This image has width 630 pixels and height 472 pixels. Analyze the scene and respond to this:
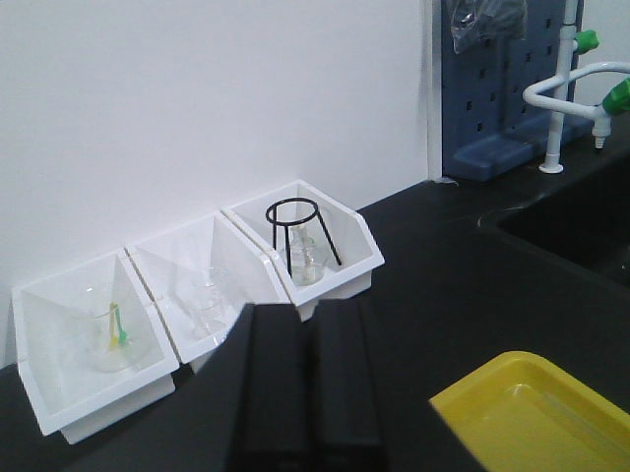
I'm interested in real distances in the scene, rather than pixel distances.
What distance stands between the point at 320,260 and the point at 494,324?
279 millimetres

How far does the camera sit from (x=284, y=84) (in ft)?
2.582

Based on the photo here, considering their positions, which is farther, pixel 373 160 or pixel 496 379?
pixel 373 160

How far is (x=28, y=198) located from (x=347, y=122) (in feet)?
1.715

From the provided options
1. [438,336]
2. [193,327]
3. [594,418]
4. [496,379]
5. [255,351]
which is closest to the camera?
[255,351]

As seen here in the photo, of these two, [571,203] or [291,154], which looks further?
[571,203]

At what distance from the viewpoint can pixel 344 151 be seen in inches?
35.43

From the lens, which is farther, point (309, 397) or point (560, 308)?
point (560, 308)

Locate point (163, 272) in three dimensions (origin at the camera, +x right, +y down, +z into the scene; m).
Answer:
(-0.223, 0.092, 0.773)

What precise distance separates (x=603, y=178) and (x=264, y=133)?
698 millimetres

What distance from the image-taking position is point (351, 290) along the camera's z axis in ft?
2.385

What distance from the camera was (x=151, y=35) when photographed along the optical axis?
65.7cm

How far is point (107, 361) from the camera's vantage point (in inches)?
26.65

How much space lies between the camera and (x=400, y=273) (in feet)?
2.537

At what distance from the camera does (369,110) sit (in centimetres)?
89.7

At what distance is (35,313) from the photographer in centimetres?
66.4

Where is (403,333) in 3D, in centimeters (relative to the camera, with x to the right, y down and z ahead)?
(13.3, 16.1, 65.7)

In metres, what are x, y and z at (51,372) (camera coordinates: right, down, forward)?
(-0.319, 0.199, 0.619)

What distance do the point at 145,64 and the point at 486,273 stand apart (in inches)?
22.90

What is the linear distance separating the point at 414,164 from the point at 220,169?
430mm

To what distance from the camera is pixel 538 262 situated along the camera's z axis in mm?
751

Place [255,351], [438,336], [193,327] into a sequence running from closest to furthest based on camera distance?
1. [255,351]
2. [438,336]
3. [193,327]

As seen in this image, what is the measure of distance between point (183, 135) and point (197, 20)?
16.3 centimetres
